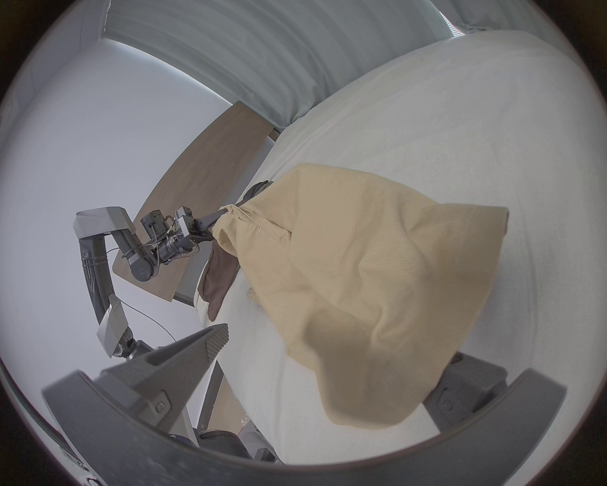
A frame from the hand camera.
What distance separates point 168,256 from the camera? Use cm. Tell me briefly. About 31.7 centimetres from the camera.
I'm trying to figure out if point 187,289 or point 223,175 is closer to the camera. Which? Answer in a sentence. It's point 187,289.
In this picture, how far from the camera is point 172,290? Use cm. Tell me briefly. Roughly 73.3 centimetres from the viewpoint.
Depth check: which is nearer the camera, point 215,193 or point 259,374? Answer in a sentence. Point 259,374 is closer to the camera.
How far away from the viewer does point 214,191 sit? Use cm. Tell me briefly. Somewhere near 92.6 centimetres.
